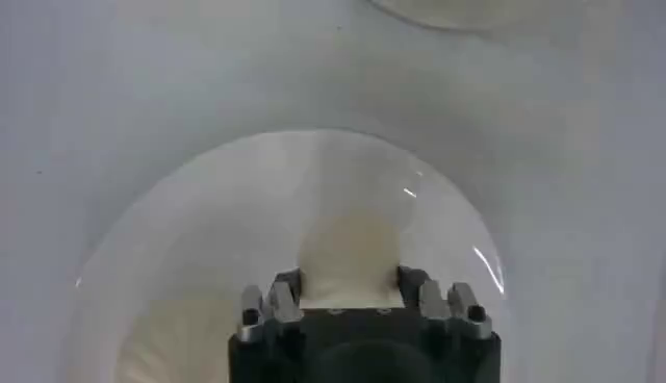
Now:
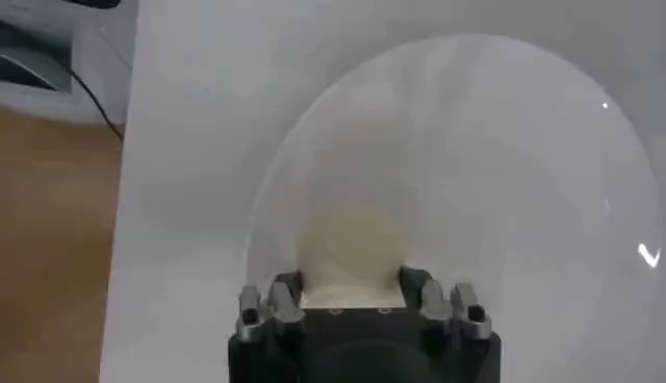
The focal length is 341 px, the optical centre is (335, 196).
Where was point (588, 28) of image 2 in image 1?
[448, 119]
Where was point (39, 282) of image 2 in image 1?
out of view
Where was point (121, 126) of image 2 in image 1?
hidden
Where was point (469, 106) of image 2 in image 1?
[320, 195]
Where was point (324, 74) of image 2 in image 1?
[172, 158]
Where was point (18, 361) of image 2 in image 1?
out of view
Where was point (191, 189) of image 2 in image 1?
[15, 276]
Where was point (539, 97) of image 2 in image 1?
[390, 188]
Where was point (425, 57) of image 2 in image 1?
[265, 151]
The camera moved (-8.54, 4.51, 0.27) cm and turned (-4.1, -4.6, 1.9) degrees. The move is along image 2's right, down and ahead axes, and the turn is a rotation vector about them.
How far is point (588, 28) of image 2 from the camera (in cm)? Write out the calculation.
Same point in image 1: (448, 119)
Lens distortion: small
Corrected for the turn = (448, 119) rotated by (4.1, 4.6, -1.9) degrees = (479, 86)
Parallax in x = 479 - 588 = -109 px
Pixels from centre = 479 - 335 = 144 px
Depth = (focal length * move right - pixels from centre * move ahead) / parallax = (341 * (-8.54) - 144 * 0.27) / (-109) = (-2912.14 - 38.88) / (-109) = -2951.02 / (-109) = 27.1 cm
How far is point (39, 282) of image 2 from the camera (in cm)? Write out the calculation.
Same point in image 1: out of view, so can't triangulate
Estimated depth ~ 90.7 cm
